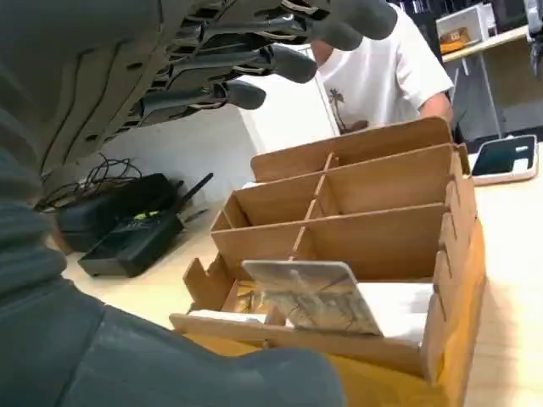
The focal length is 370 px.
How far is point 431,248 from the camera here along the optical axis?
230mm

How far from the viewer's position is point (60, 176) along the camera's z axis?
0.988m

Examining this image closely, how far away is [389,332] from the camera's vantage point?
186mm

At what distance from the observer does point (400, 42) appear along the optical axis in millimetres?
876

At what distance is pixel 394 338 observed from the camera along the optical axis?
6.88 inches

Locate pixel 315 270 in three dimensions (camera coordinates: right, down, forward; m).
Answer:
(0.019, 0.029, 0.158)

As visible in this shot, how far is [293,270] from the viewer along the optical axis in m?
0.164

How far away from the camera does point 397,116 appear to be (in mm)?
966

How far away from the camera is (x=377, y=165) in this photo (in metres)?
0.268

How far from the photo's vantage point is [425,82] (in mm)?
859
